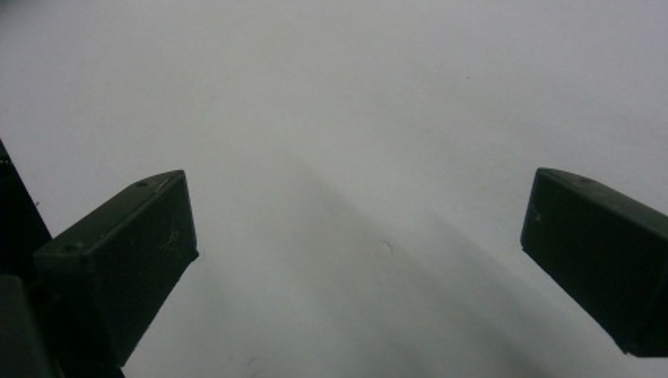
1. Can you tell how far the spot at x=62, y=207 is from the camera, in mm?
172 millimeters
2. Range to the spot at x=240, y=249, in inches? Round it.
6 inches
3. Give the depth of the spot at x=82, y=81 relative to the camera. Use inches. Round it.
9 inches
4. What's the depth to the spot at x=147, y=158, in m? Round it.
0.18 meters
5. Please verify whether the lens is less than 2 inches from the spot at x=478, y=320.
no
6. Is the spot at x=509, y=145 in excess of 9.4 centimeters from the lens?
yes
